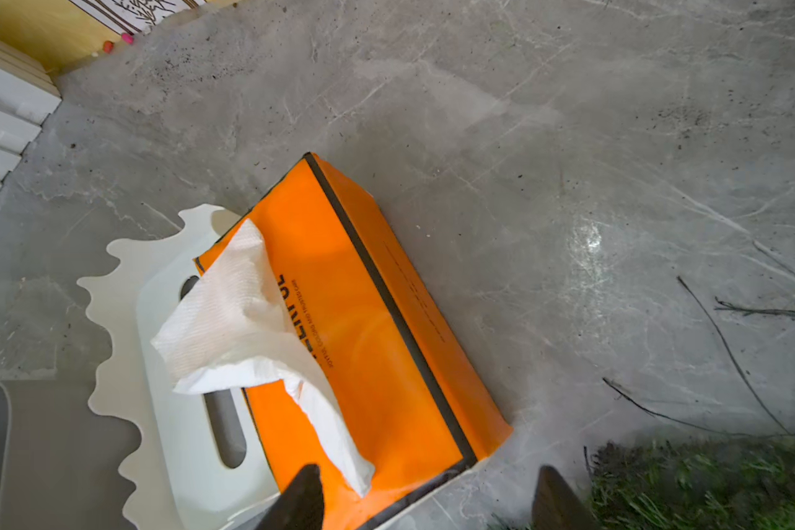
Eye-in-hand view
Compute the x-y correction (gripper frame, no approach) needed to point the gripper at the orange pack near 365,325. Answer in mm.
25 mm to the left and 23 mm down
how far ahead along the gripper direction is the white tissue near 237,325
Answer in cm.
8.0 cm
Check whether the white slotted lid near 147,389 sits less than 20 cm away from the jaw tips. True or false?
false
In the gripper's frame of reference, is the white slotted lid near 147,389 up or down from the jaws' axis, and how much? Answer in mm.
149 mm down
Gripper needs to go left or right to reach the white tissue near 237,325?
left
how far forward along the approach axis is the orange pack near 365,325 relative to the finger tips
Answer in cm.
8.7 cm
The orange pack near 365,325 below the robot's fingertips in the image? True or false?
false
